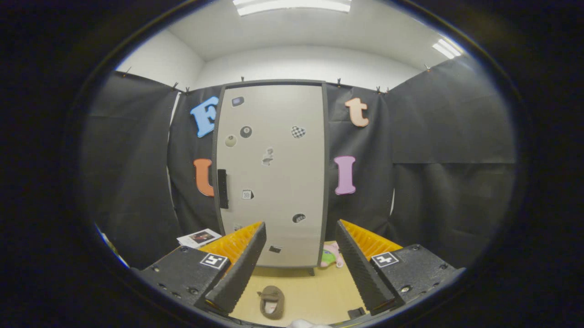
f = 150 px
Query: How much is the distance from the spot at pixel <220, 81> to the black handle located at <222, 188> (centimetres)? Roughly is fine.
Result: 144 cm
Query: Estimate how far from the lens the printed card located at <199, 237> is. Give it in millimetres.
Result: 692 mm
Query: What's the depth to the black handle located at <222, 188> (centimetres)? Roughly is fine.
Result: 52 cm
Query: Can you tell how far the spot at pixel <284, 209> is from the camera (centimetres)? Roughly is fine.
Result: 53 cm
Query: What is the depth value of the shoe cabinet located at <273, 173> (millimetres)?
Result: 524 mm
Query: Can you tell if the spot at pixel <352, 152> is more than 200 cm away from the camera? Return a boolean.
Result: false
